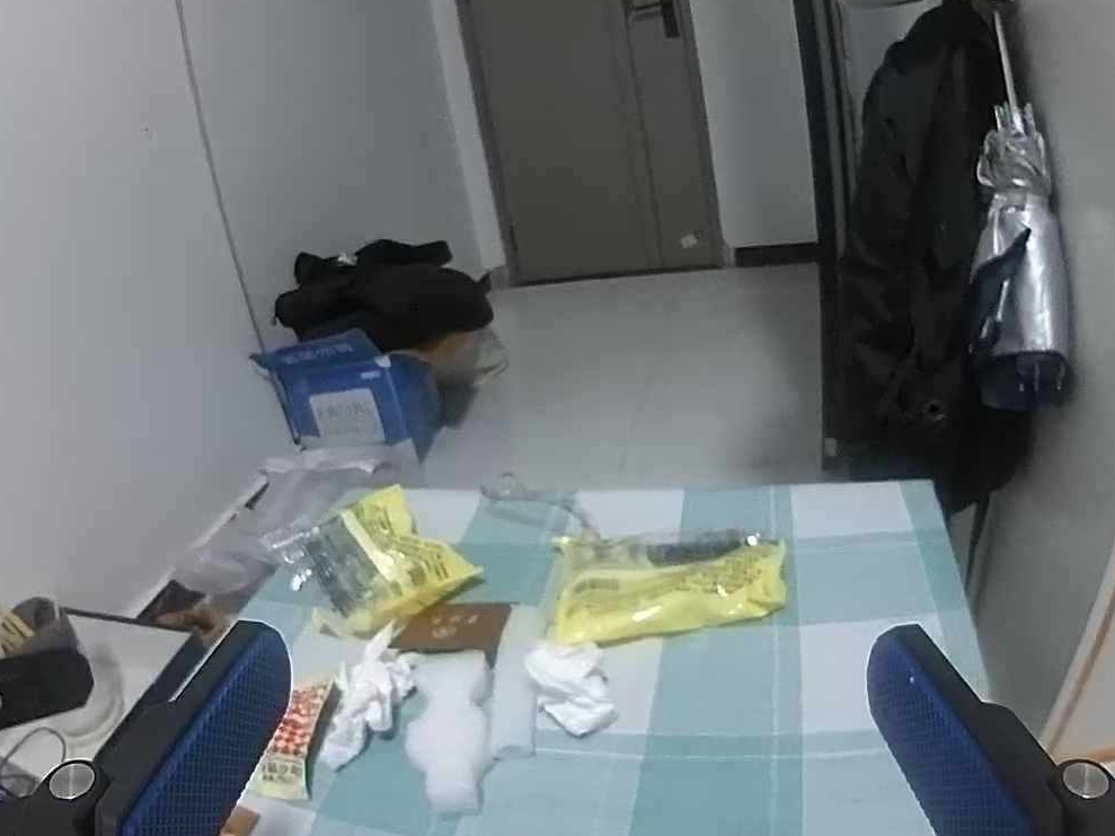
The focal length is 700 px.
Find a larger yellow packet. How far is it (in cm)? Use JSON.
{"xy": [666, 587], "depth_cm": 35.7}
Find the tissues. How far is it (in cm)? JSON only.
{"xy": [373, 694], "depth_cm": 31.1}
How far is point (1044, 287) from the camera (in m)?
0.402
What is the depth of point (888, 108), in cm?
45.5
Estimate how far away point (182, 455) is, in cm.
114.0
